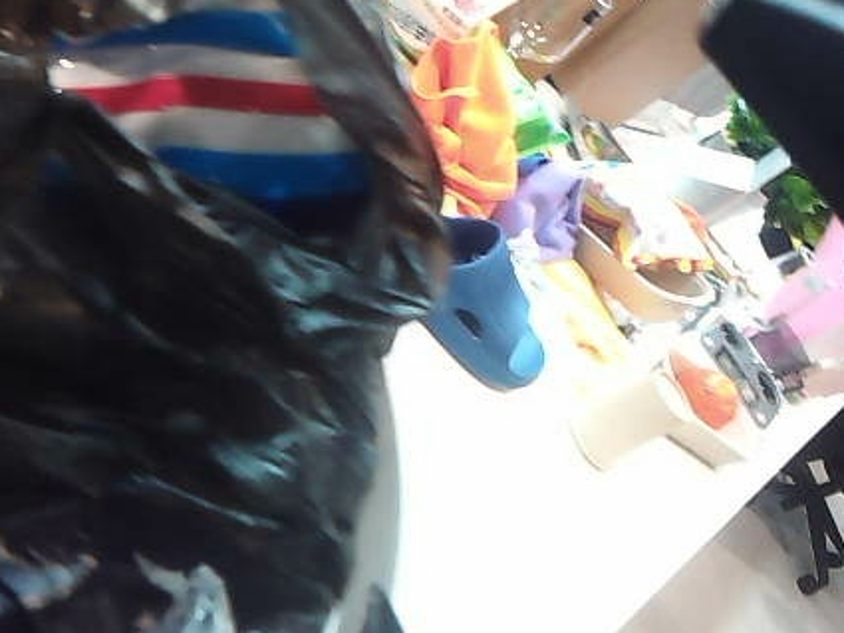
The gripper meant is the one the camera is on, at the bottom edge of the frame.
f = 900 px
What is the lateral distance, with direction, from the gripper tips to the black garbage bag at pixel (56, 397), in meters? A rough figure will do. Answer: Left: 0.05 m.
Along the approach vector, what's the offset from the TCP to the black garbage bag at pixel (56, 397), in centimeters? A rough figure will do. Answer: ~6 cm.
